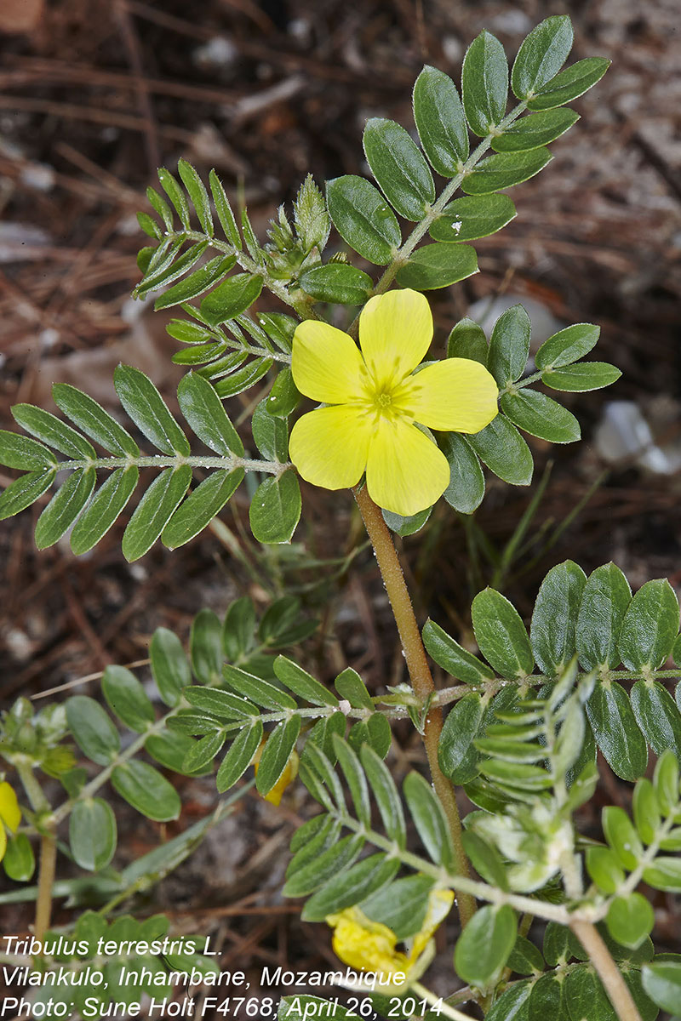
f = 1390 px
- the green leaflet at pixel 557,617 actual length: 0.4 in
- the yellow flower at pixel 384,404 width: 0.8 in
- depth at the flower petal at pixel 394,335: 5.1 in
